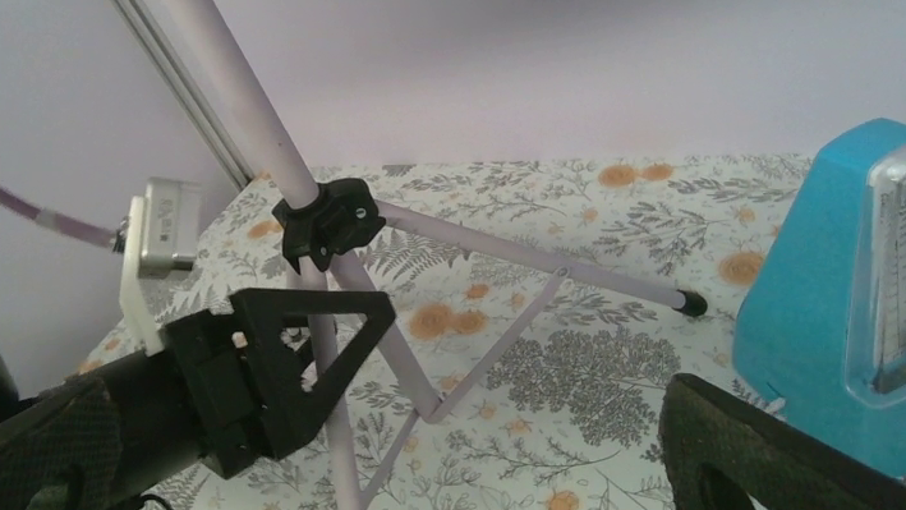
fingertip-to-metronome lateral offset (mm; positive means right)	+233
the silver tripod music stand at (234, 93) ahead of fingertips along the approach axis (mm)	180
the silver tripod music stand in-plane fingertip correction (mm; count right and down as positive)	[-75, -14]
